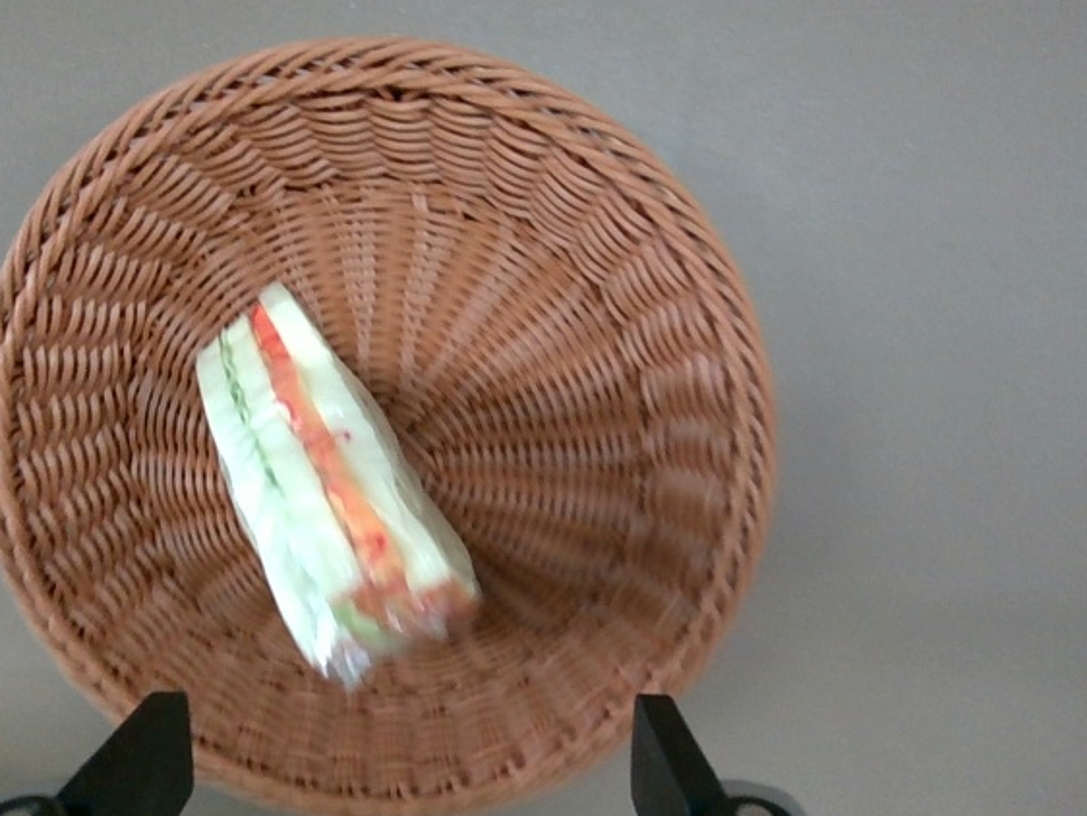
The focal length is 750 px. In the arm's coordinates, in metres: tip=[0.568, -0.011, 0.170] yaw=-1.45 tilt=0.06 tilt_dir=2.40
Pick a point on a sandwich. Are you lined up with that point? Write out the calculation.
Sandwich: at (329, 484)
Spot straight below the gripper: (436, 617)
Gap right in the image ≈ -0.034 m
Gap up in the image ≈ 0.031 m
Image right, in the arm's axes = (cos(yaw), sin(yaw)) = (cos(-1.45), sin(-1.45)) = (0.121, -0.993)
Image up, in the arm's axes = (-sin(yaw), cos(yaw)) = (0.993, 0.121)
Move = gap right * image right + gap up * image up = -0.034 * (0.121, -0.993) + 0.031 * (0.993, 0.121) = (0.027, 0.038) m
Goal = tip + move = (0.568, -0.011) + (0.027, 0.038) = (0.595, 0.027) m
Length of the move = sqrt(0.027^2 + 0.038^2) = 0.047 m
Lined up (within 0.02 m)? 0.047 >= 0.02, so no
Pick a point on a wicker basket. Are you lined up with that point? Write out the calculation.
Wicker basket: at (623, 378)
Spot straight below the gripper: (436, 617)
Gap right in the image ≈ 0.068 m
Gap up in the image ≈ 0.056 m
Image right, in the arm's axes = (cos(yaw), sin(yaw)) = (cos(-1.45), sin(-1.45)) = (0.121, -0.993)
Image up, in the arm's axes = (-sin(yaw), cos(yaw)) = (0.993, 0.121)
Move = gap right * image right + gap up * image up = 0.068 * (0.121, -0.993) + 0.056 * (0.993, 0.121) = (0.064, -0.061) m
Goal = tip + move = (0.568, -0.011) + (0.064, -0.061) = (0.632, -0.072) m
Length of the move = sqrt(0.064^2 + (-0.061)^2) = 0.088 m
Lined up (within 0.02 m)? 0.088 >= 0.02, so no
